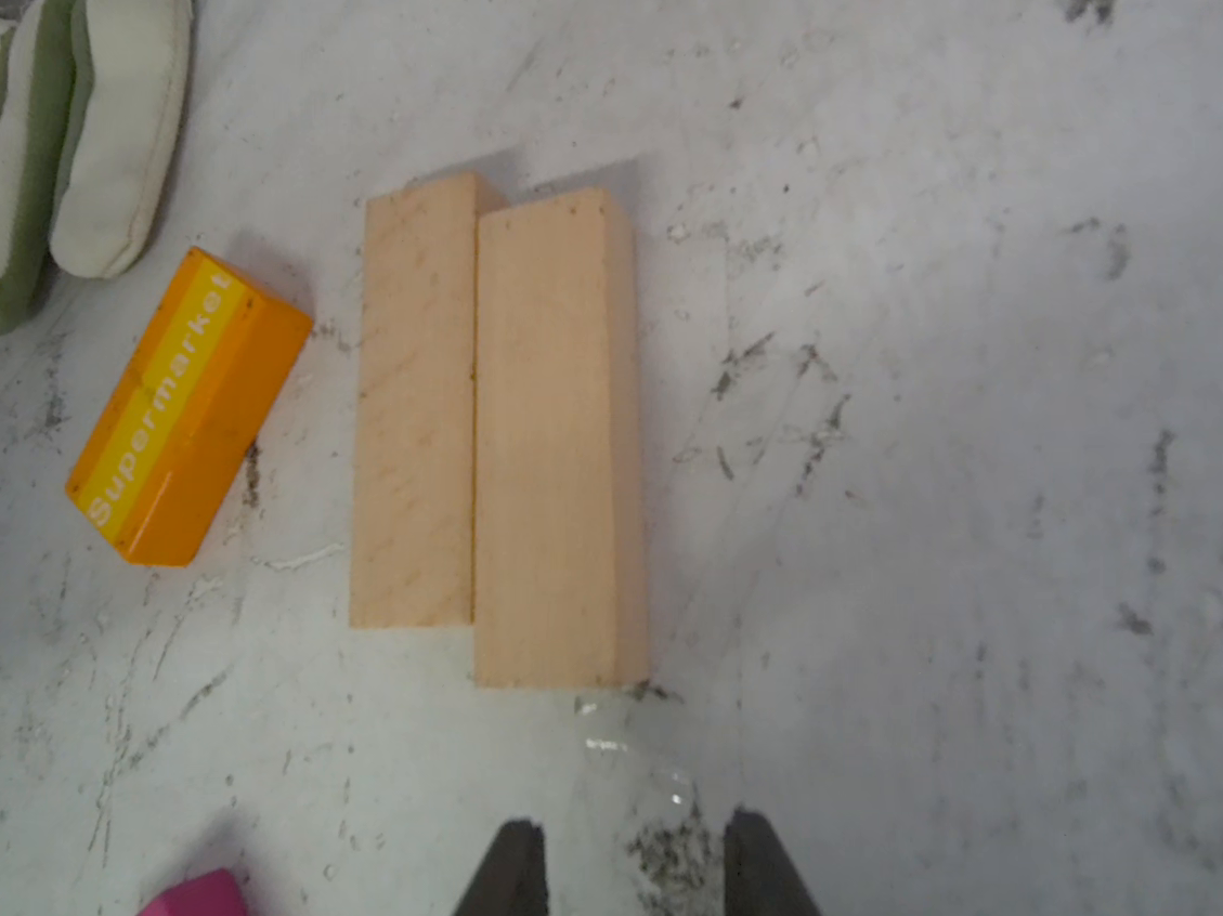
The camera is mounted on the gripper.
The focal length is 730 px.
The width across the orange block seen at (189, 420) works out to 30mm.
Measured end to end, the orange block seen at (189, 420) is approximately 58mm.
